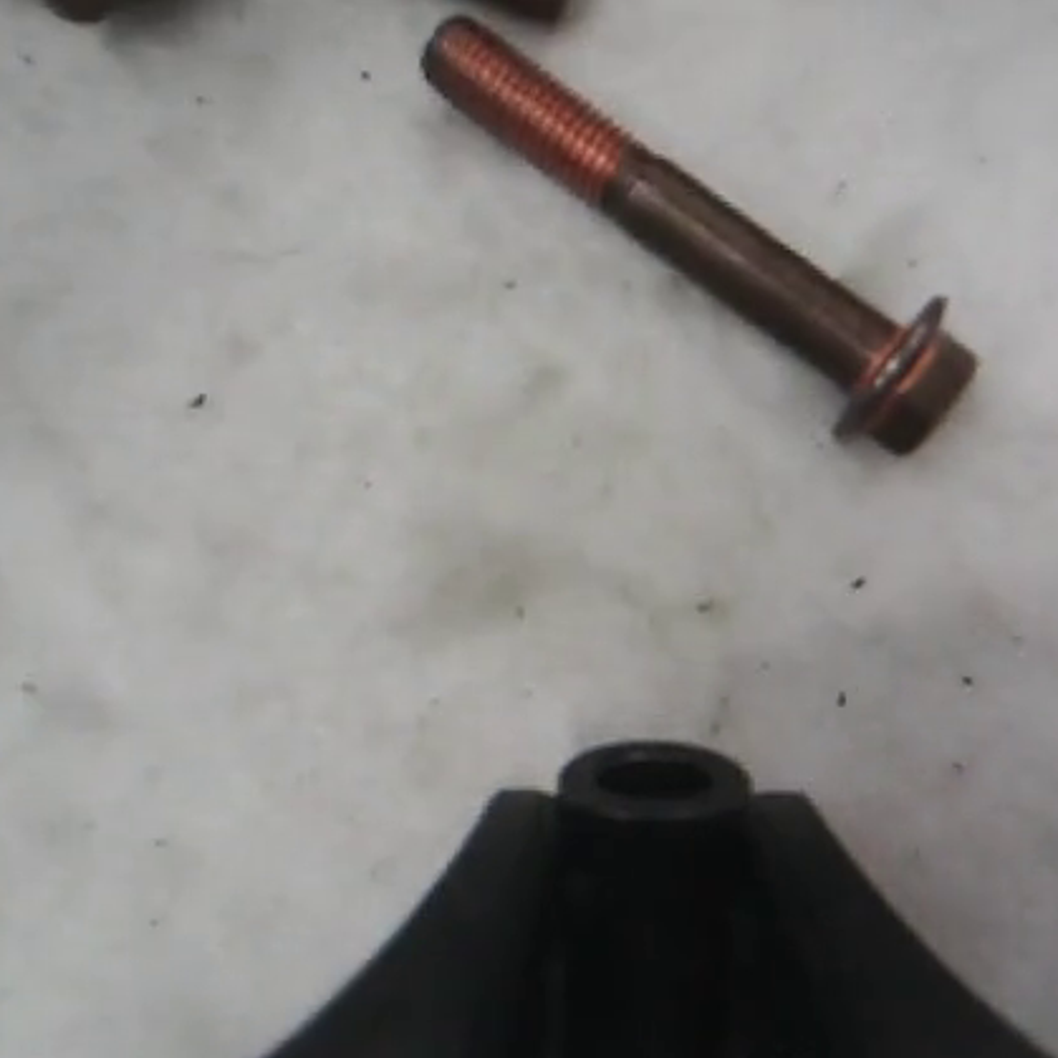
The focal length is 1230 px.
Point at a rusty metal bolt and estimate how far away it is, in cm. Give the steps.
Position in the image: (708, 231)
Edge pixels: (452, 108), (954, 405)
Size in the image = √((954 − 452)² + (405 − 108)²) = 583 px
True size ≈ 7.2 cm
Depth = focal length × true size ÷ size in the image = 1230 × 7.2 ÷ 583 = 15.2 cm
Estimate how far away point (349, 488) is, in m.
0.159
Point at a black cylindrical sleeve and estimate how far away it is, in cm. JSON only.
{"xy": [655, 988], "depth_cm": 10.6}
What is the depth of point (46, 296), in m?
0.156
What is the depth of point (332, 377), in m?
0.158
